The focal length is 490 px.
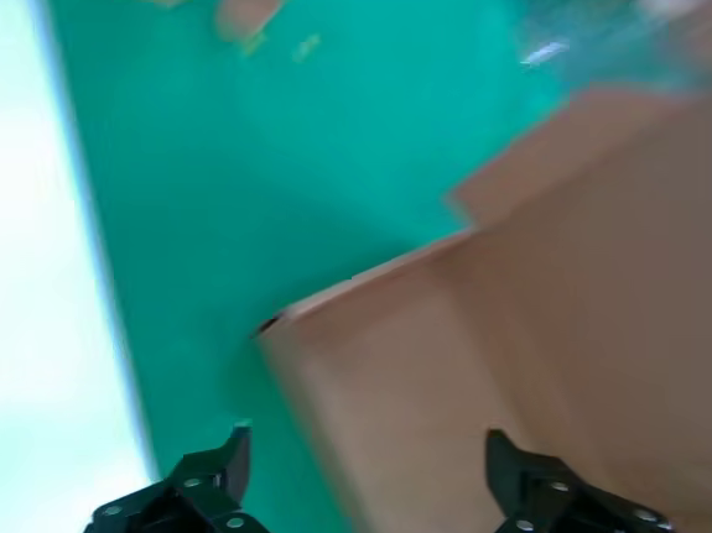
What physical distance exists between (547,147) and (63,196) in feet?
0.842

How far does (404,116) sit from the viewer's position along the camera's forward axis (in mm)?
394

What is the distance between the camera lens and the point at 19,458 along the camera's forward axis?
0.716 feet

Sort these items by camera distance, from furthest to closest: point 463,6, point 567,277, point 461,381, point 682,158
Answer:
point 463,6
point 461,381
point 567,277
point 682,158

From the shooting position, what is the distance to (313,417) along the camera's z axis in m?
0.277

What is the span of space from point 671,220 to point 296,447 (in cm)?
21.8

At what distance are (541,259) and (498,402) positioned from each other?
0.122 meters

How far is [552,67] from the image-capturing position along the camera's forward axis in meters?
0.513

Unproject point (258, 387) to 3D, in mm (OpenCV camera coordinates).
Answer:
(-56, 69, 276)

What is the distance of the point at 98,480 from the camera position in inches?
9.02

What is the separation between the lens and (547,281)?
0.260 m

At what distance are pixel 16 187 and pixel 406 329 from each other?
24.0 cm

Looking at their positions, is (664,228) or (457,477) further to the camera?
(457,477)

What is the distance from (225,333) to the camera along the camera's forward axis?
0.915ft

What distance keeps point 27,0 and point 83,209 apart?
0.146 metres

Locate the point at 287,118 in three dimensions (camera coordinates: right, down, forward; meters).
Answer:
(-0.049, -0.107, 0.346)

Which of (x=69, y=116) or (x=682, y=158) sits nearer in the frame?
(x=682, y=158)

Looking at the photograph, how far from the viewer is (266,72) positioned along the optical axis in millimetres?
351

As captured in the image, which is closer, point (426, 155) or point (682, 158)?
point (682, 158)

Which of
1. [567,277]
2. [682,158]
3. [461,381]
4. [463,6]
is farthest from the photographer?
[463,6]

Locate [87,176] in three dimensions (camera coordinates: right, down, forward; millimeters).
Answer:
(-155, -52, 278)

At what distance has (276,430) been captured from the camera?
273mm

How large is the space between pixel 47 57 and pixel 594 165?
0.314 meters
